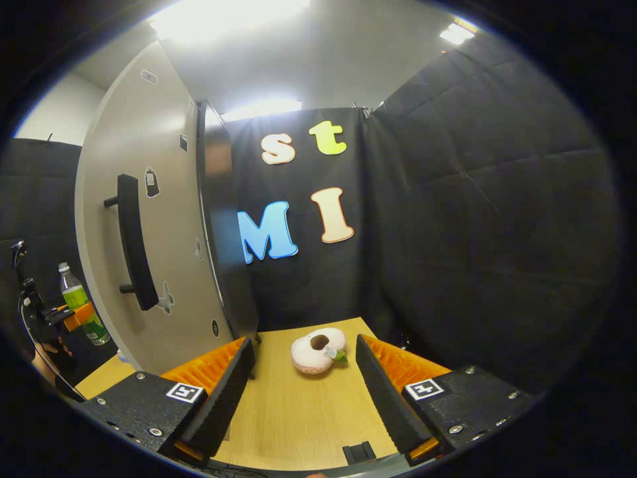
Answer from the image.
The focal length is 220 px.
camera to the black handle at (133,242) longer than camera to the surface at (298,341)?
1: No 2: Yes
1
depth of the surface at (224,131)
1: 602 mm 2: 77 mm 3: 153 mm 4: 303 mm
1
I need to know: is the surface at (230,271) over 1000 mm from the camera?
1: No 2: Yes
1
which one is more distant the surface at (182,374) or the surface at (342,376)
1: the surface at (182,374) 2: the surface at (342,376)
2
